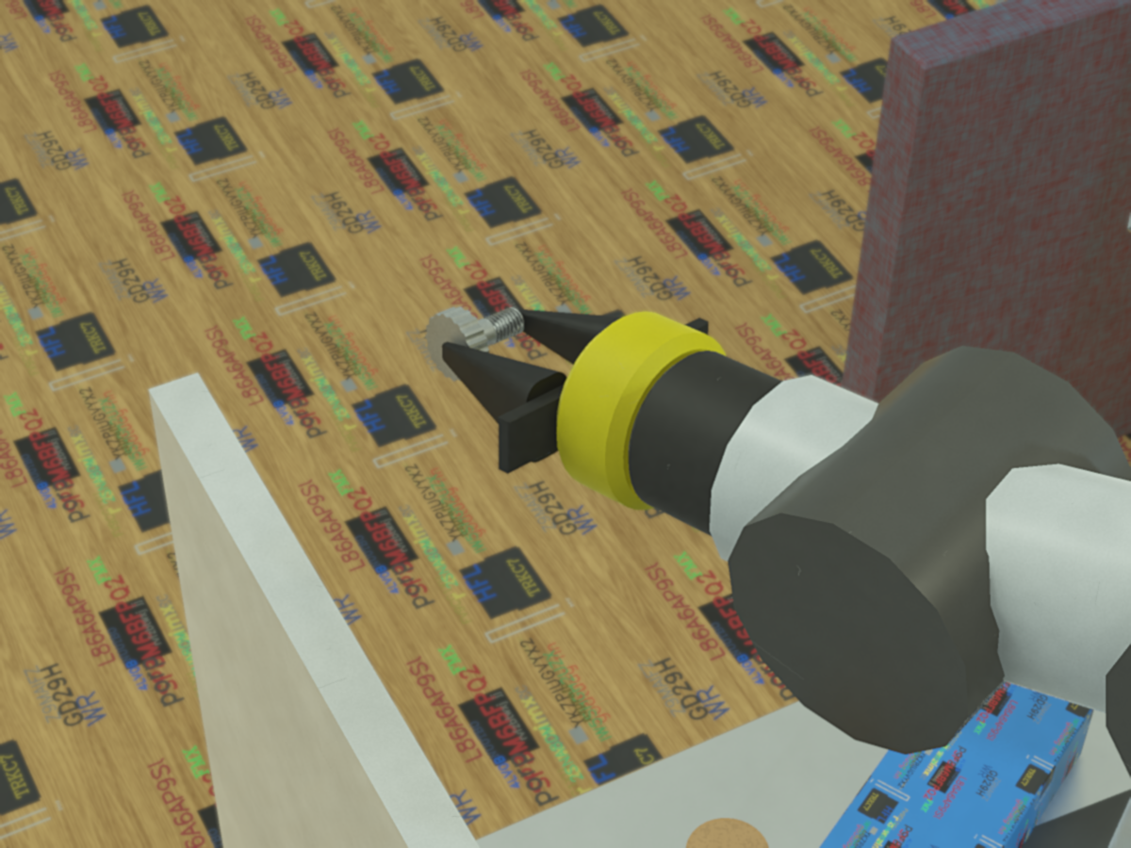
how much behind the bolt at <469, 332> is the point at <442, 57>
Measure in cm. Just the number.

225

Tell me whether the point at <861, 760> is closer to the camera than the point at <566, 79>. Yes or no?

Yes.

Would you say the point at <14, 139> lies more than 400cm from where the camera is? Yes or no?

No.

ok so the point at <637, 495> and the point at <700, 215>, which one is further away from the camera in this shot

point at <700, 215>

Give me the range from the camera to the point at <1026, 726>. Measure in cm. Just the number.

116

